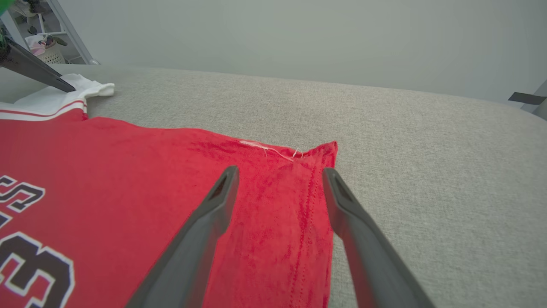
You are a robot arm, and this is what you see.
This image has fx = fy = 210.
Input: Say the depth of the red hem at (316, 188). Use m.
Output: around 0.156 m
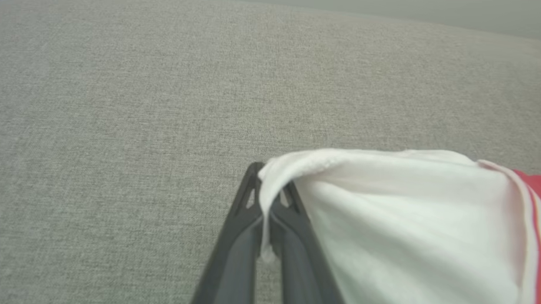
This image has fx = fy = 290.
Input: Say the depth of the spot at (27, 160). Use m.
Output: around 0.155 m
